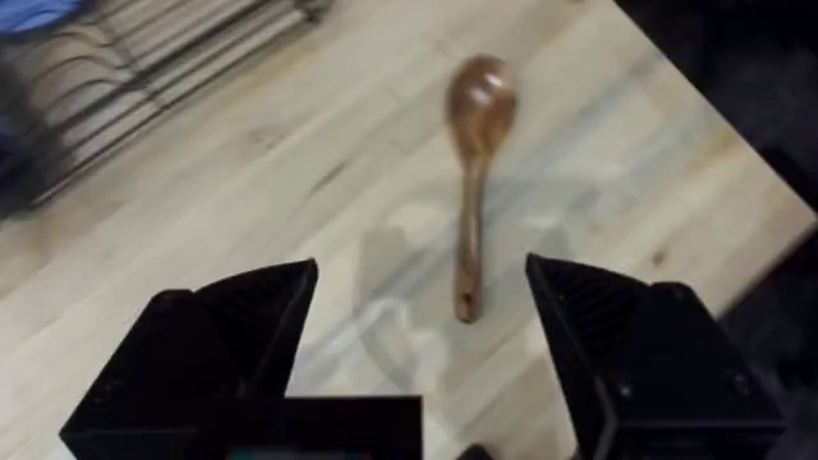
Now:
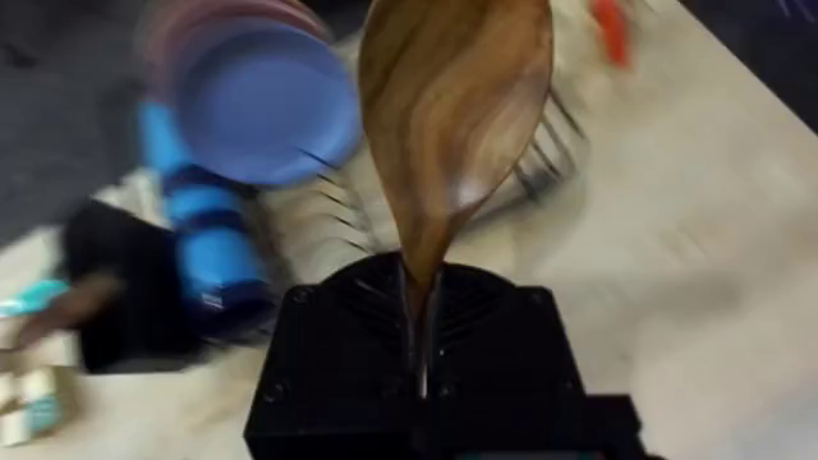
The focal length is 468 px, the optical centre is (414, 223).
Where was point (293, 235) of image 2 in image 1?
[51, 98]
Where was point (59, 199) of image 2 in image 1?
out of view
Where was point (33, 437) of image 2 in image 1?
out of view
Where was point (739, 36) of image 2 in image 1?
out of view
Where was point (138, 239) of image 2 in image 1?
out of view
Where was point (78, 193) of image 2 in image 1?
out of view
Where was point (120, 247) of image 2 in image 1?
out of view
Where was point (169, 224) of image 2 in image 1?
out of view
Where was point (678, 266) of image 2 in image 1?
[444, 64]
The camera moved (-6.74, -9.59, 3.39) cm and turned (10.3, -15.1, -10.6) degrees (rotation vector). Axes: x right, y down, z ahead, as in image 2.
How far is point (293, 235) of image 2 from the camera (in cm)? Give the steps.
In image 1: (51, 98)
Lens distortion: small
With the camera's turn undone = (51, 98) rotated by (-10.3, 15.1, 10.6) degrees = (243, 153)
Shift in y = 153 - 235 = -82 px
Pixels from centre = 153 - 223 = -70 px
Depth = (focal length · move down - pixels from centre · move ahead) / shift = (468 · (-9.59) - (-70) · 3.39) / (-82) = (-4488.12 - (-237.3)) / (-82) = -4250.82 / (-82) = 51.8 cm
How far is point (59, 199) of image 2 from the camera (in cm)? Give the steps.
In image 1: out of view, so can't triangulate
Depth ≈ 166.3 cm
